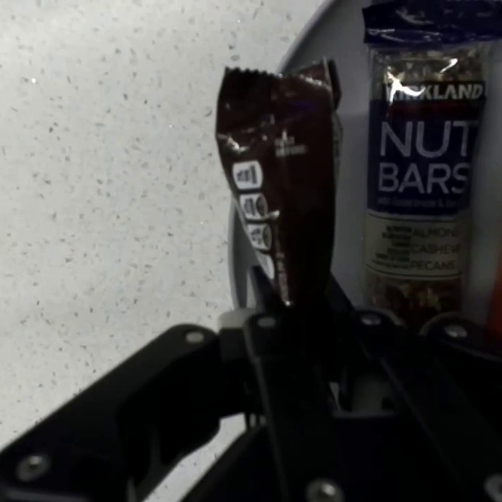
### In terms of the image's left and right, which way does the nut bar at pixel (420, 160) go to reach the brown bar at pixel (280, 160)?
Left.

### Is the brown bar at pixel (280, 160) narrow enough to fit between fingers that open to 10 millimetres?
No.

